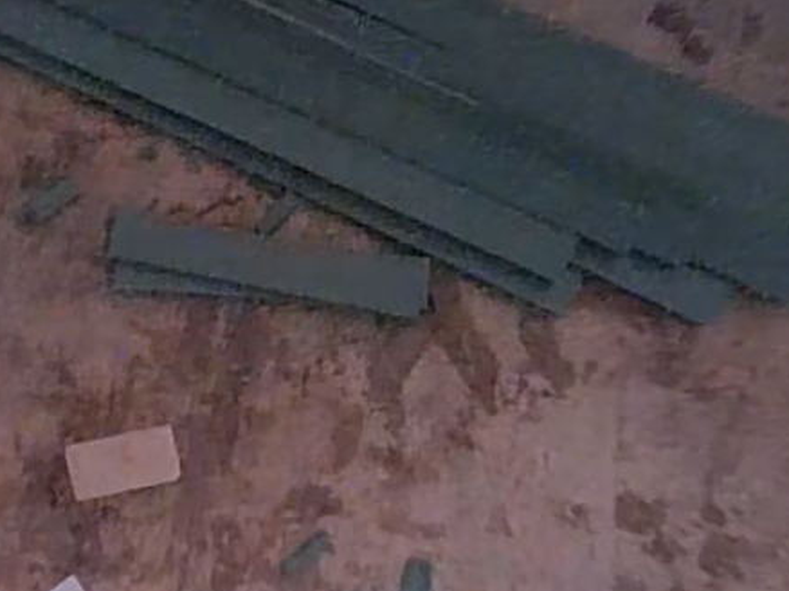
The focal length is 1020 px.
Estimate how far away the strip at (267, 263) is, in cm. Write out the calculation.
Endpoints: (105, 244), (428, 297)
Real size ≈ 12.6 cm
Size in the image = √((428 - 105)² + (297 - 244)²) = 327 px
Distance from the camera = focal length × real size / size in the image = 1020 × 12.6 / 327 = 39.3 cm
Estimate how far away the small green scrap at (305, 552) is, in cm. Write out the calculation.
Endpoints: (283, 574), (329, 535)
Real size ≈ 2.3 cm
Size in the image = √((329 - 283)² + (574 - 535)²) = 60 px
Distance from the camera = focal length × real size / size in the image = 1020 × 2.3 / 60 = 39.1 cm
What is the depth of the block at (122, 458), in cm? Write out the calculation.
Endpoints: (68, 474), (178, 450)
Real size ≈ 4.4 cm
Size in the image = √((178 - 68)² + (474 - 450)²) = 113 px
Distance from the camera = focal length × real size / size in the image = 1020 × 4.4 / 113 = 39.7 cm
